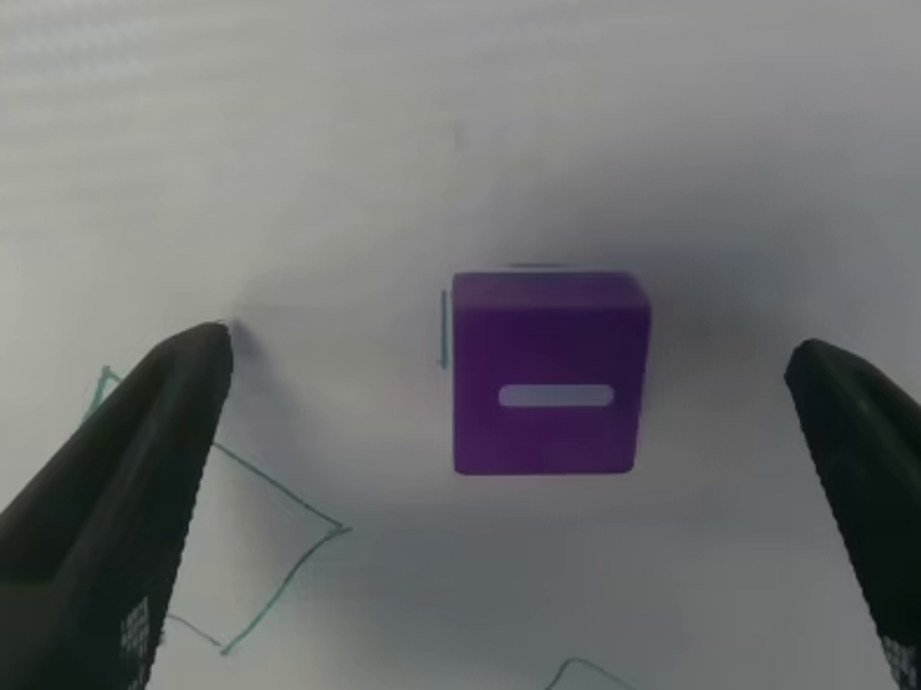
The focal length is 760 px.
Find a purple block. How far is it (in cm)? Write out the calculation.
Location: (551, 325)
Opposite edges: (550, 273), (550, 472)
Apparent span = 472 - 273 = 199 px
Actual span: about 3.2 cm
Distance = focal length * actual span / apparent span = 760 * 3.2 / 199 = 12.2 cm
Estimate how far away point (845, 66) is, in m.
0.110
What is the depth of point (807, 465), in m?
0.141
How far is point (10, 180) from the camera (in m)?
0.116
